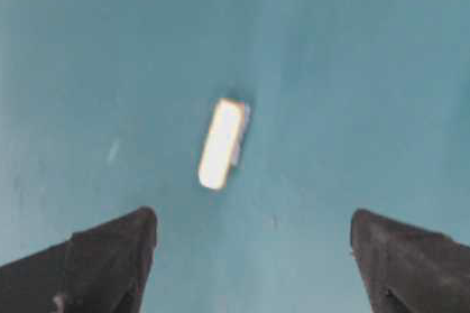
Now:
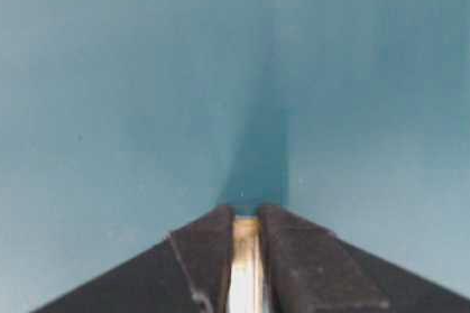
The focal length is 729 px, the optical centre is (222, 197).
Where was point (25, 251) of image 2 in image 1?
[43, 104]
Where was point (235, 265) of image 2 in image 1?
[212, 132]
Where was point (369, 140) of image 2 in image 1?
[328, 56]
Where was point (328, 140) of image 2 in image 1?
[296, 51]
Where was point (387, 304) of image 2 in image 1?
on the gripper
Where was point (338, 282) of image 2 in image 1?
on the gripper
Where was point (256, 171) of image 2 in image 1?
[237, 66]
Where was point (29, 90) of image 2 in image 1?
out of view
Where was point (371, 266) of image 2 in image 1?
on the gripper
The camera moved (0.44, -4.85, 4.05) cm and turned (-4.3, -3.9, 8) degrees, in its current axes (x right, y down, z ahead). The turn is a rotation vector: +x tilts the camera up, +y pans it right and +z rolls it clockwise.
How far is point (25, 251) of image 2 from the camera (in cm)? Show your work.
Same point in image 1: (43, 104)
Lens distortion: small
With the camera's turn undone = (43, 104) rotated by (4.3, 3.9, -8) degrees = (78, 72)
Disparity in y = 72 - 251 = -179 px
Pixels from centre = 72 - 197 = -125 px
Depth = (focal length × move down - pixels from centre × move ahead) / disparity = (729 × (-4.85) - (-125) × 4.05) / (-179) = (-3535.65 - (-506.25)) / (-179) = -3029.4 / (-179) = 16.9 cm
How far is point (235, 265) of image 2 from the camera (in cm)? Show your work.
Same point in image 1: (212, 132)
Lens distortion: small
With the camera's turn undone = (212, 132) rotated by (4.3, 3.9, -8) degrees = (249, 75)
Disparity in y = 75 - 265 = -190 px
Pixels from centre = 75 - 197 = -122 px
Depth = (focal length × move down - pixels from centre × move ahead) / disparity = (729 × (-4.85) - (-122) × 4.05) / (-190) = (-3535.65 - (-494.1)) / (-190) = -3041.55 / (-190) = 16.0 cm
